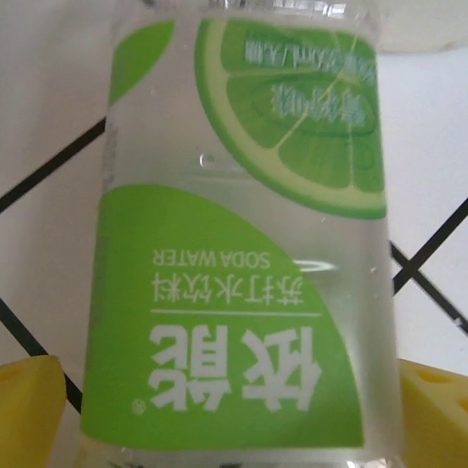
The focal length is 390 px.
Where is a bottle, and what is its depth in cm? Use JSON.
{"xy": [243, 340], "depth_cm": 5.9}
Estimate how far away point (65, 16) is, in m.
0.129
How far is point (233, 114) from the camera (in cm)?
6.6
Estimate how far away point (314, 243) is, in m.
0.064
